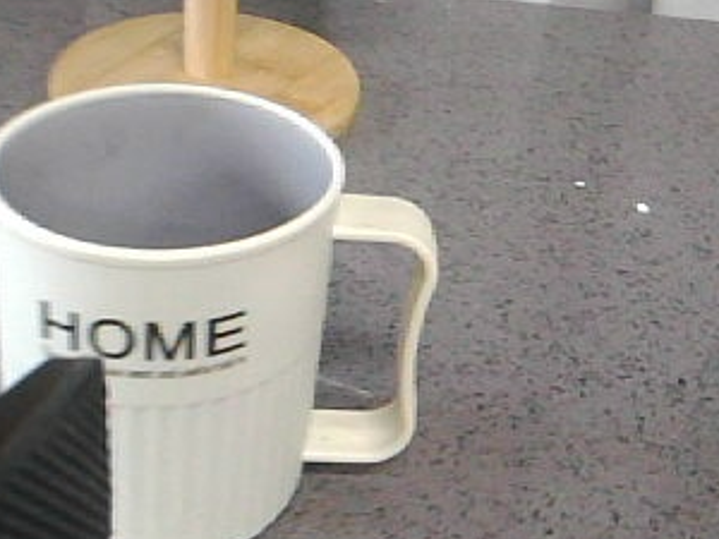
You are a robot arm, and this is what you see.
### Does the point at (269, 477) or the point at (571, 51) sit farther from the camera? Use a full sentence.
Depth comparison of the point at (269, 477) and the point at (571, 51): the farther is the point at (571, 51).

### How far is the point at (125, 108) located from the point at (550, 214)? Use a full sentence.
Going straight from the point at (125, 108) to the point at (550, 214) covers 202 mm.

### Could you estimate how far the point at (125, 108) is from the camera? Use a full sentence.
The estimated depth of the point at (125, 108) from the camera is 311 mm.

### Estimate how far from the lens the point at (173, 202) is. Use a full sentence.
The point at (173, 202) is at a depth of 329 mm.

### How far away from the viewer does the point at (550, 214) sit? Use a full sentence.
In this image, the depth of the point at (550, 214) is roughly 459 mm.

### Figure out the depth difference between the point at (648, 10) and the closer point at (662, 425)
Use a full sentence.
The camera's distance to the point at (648, 10) is greater than its distance to the point at (662, 425) by 284 mm.

